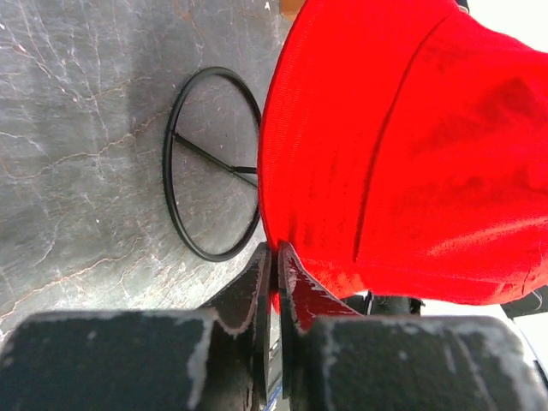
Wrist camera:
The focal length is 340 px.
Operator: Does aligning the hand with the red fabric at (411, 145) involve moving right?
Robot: Yes
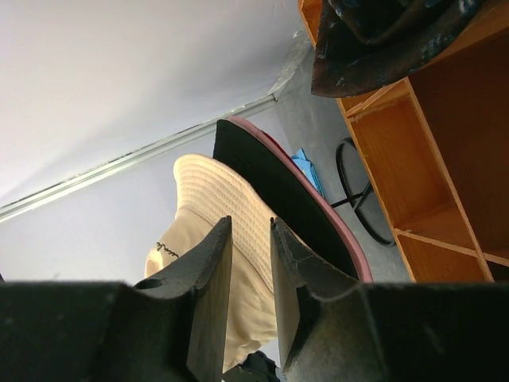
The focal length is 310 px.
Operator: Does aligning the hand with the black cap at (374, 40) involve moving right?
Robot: Yes
